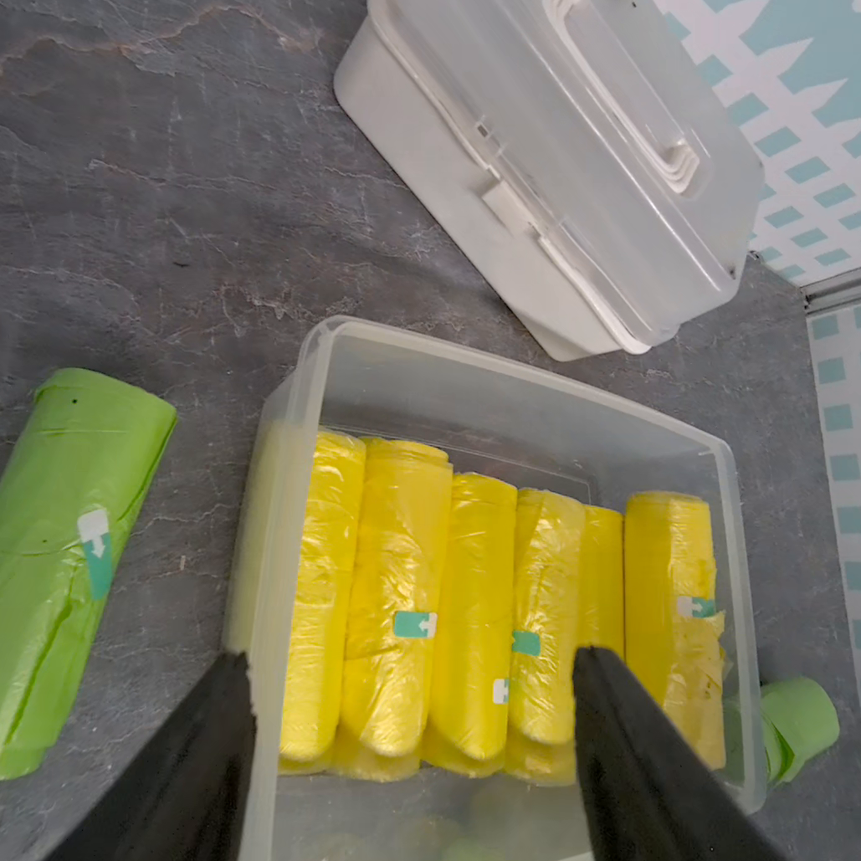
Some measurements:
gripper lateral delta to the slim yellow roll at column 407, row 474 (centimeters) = right 0.1
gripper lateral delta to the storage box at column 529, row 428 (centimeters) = right 7.6
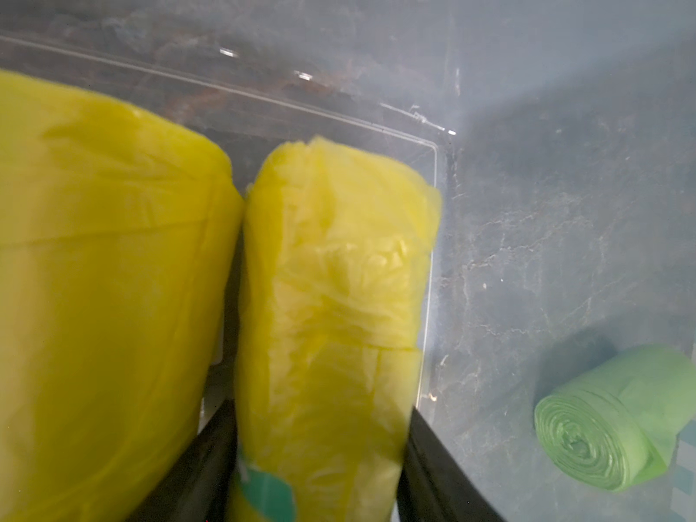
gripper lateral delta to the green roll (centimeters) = right 17.5
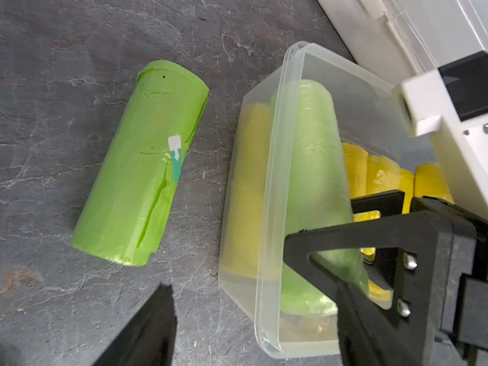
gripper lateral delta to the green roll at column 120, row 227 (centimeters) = left 7.7
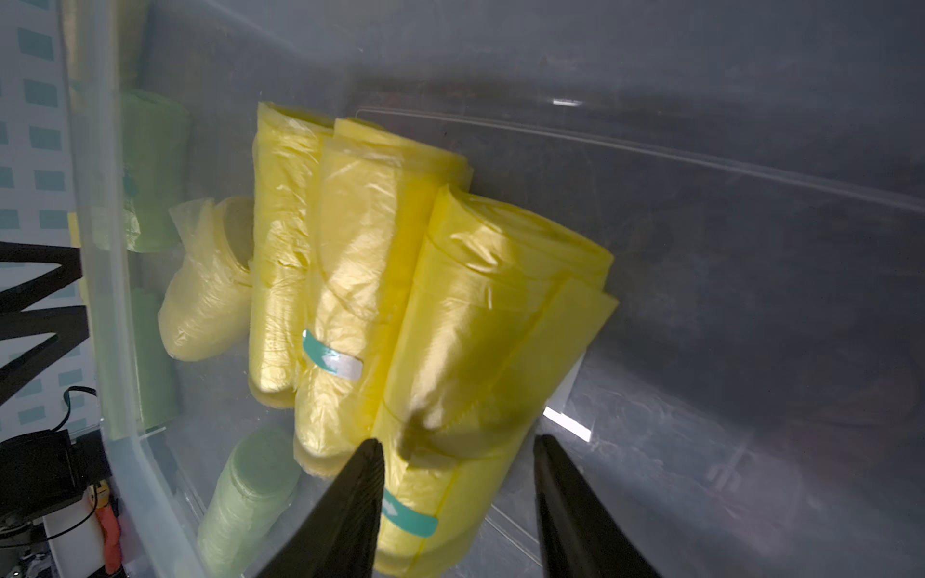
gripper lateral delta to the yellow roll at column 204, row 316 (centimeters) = left 16.0
